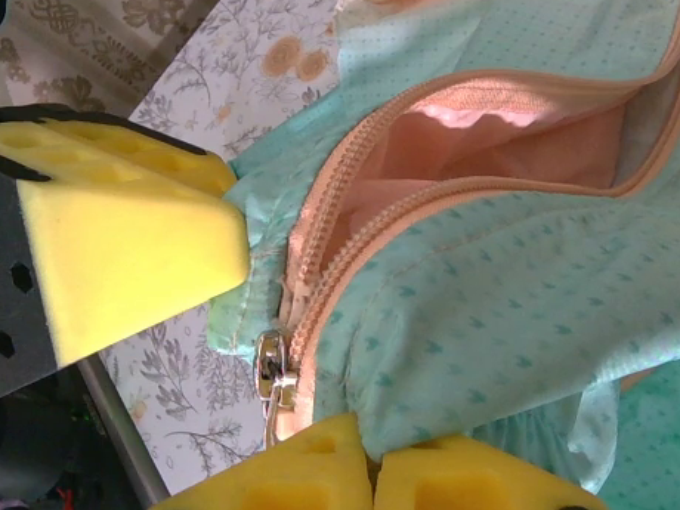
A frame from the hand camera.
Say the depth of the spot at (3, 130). Estimated at 5.0 inches.
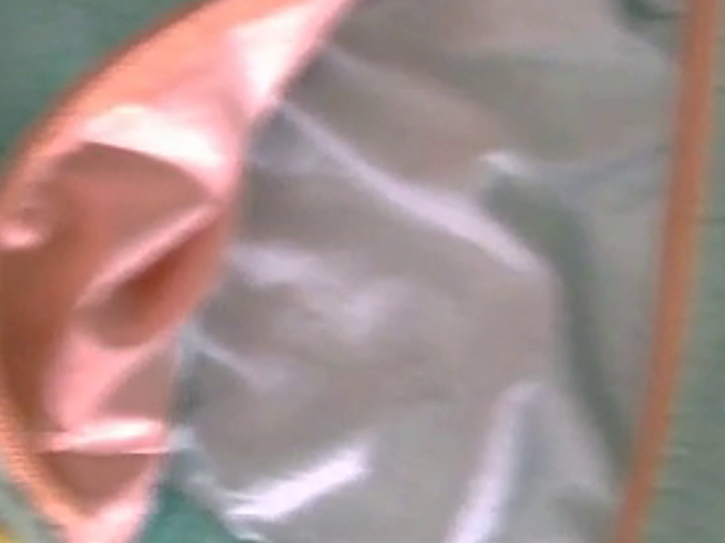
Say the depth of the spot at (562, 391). Estimated at 8.4 inches.
